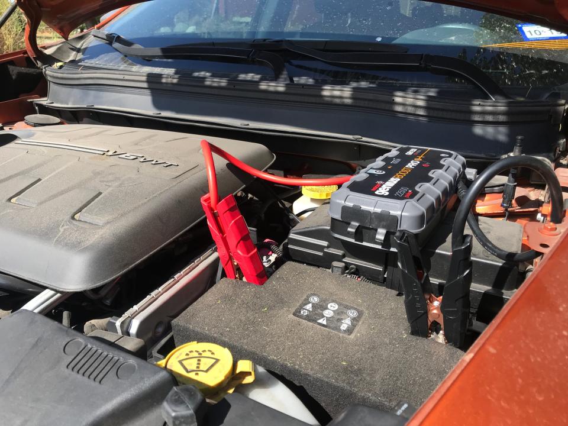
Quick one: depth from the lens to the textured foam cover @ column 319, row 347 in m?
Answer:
It's about 0.609 m away.
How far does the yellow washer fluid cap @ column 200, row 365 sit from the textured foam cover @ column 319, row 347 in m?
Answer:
Roughly 0.115 m in a straight line.
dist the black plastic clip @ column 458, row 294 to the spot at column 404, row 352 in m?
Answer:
About 0.075 m, straight-line.
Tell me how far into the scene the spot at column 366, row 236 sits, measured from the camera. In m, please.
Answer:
Close to 0.678 m.
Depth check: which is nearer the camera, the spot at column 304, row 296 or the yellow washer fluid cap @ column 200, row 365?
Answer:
Should be the yellow washer fluid cap @ column 200, row 365.
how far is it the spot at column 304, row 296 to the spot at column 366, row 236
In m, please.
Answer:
0.092 m or so.
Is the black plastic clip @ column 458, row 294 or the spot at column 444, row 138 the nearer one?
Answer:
The closer one is the black plastic clip @ column 458, row 294.
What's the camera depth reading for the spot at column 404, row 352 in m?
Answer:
It's 0.597 m away.
